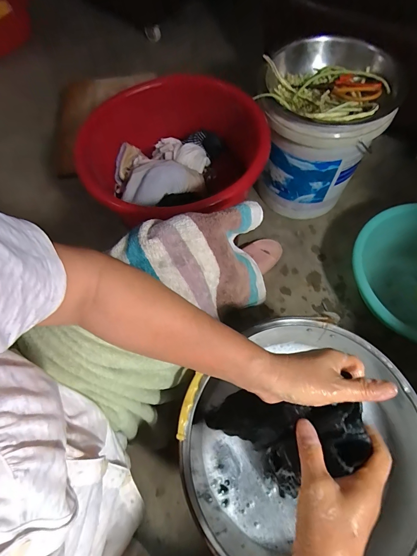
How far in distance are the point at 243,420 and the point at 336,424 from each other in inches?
4.63

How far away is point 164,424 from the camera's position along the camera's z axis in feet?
1.98

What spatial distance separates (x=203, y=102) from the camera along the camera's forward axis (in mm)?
598

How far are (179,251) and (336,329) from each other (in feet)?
0.93

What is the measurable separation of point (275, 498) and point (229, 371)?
290 mm

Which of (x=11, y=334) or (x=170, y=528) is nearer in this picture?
(x=11, y=334)

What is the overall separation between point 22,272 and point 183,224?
0.18m

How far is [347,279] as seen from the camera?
0.78m

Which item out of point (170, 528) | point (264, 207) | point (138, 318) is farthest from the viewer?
point (264, 207)

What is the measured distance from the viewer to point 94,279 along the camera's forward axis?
286 millimetres

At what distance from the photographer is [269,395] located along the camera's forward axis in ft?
1.00

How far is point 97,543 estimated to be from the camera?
31.0cm

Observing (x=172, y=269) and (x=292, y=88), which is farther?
(x=292, y=88)

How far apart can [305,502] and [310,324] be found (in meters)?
0.26

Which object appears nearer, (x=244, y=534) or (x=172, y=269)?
(x=172, y=269)

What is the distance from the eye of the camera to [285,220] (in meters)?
0.90

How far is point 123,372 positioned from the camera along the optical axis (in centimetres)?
38.3

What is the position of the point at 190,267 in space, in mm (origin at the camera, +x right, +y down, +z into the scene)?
(-20, -12, 352)

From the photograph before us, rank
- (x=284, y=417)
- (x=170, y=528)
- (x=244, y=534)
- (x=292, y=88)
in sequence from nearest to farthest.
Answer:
(x=284, y=417), (x=244, y=534), (x=170, y=528), (x=292, y=88)

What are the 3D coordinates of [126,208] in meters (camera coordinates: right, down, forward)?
(-0.140, -0.118, 0.518)

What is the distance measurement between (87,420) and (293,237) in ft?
2.35

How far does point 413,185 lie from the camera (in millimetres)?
923

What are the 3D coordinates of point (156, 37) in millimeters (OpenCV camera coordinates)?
(-201, -922, 1161)
